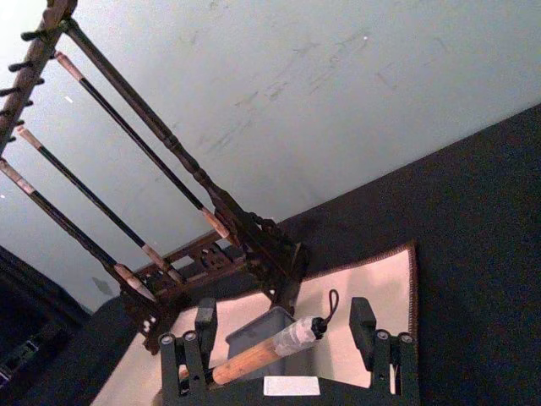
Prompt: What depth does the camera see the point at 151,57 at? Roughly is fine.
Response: 44 cm

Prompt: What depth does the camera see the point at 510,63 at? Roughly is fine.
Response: 32 cm

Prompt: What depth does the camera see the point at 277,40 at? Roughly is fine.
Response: 38 cm

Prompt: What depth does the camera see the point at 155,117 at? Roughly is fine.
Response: 30 cm

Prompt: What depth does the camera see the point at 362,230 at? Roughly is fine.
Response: 37 cm

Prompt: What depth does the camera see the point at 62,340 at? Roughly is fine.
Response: 100 cm

